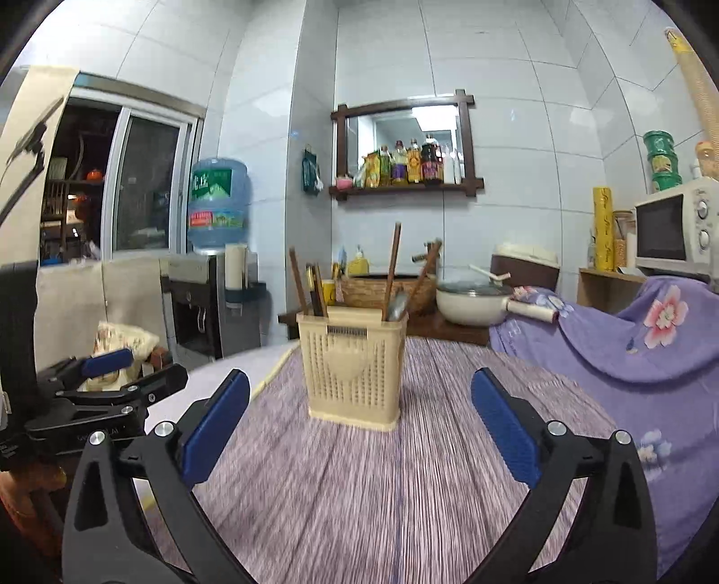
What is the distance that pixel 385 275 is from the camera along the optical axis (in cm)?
127.6

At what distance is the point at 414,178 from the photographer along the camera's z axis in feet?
3.910

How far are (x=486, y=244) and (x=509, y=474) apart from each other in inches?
44.36

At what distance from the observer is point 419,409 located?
15.72 inches

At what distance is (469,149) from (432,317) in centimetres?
81.7

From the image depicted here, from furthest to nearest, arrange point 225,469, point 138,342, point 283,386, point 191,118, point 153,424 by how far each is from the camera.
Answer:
point 191,118 → point 138,342 → point 283,386 → point 153,424 → point 225,469

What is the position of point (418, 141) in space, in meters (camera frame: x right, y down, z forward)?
(0.299, -0.754, 1.240)

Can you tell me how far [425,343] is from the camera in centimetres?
72.3

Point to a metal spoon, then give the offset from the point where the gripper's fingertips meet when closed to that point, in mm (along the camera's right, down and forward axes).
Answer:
(398, 306), offset (50, -15, 231)

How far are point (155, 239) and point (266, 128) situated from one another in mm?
741

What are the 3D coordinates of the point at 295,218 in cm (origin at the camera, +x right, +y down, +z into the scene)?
(-28.2, -31.4, 116.8)

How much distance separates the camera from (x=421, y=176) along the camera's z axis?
3.830ft

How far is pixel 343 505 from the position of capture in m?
0.213

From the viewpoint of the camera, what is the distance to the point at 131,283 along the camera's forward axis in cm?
87.5

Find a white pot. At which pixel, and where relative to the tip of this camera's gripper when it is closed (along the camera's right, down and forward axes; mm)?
(472, 301), offset (351, 0, 683)

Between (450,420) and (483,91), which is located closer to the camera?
(450,420)

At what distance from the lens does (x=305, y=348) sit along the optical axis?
37.0cm

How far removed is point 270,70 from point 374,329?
1479 mm

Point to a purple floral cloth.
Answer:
[629,351]
